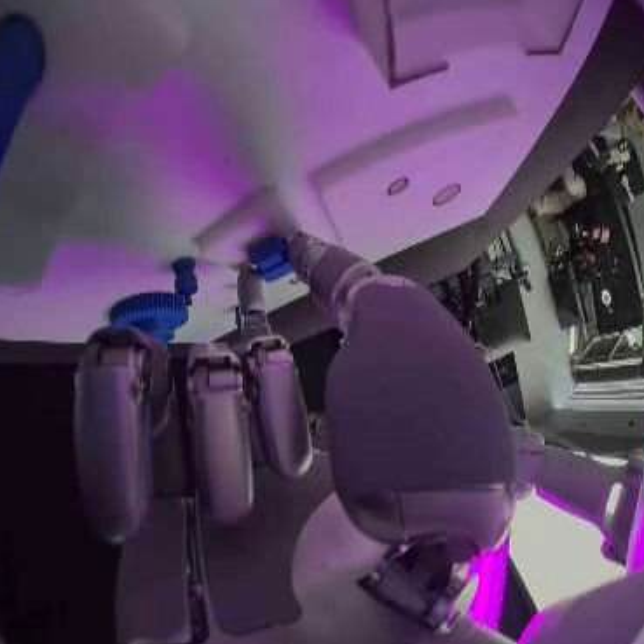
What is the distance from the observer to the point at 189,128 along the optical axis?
0.195 feet

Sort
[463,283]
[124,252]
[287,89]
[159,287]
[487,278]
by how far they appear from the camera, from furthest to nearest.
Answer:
[487,278]
[463,283]
[159,287]
[124,252]
[287,89]

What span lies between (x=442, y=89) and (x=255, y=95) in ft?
0.251

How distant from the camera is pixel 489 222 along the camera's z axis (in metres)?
0.259

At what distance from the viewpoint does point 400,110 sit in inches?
3.21

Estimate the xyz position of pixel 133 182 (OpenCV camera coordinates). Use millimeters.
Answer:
(-70, -42, 64)

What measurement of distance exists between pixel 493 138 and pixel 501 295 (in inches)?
53.96

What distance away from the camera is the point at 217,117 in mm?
61

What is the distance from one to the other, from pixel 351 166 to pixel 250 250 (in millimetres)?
69

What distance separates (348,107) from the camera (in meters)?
0.075

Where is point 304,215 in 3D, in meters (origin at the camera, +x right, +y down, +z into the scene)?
(-0.010, -0.049, 0.128)

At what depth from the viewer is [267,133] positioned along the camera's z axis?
0.075 meters

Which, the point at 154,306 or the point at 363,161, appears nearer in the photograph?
the point at 363,161

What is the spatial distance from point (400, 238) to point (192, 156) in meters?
0.170

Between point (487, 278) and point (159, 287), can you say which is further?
point (487, 278)

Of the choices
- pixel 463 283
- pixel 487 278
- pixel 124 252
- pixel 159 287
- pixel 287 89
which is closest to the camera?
pixel 287 89

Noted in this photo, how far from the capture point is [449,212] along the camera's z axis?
172 millimetres

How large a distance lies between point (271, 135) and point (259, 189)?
0.026 meters

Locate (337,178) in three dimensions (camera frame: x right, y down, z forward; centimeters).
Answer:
(0.8, -5.3, 10.1)

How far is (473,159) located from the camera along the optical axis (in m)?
0.109

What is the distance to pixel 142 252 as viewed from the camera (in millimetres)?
98

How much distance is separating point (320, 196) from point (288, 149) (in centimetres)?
3.5
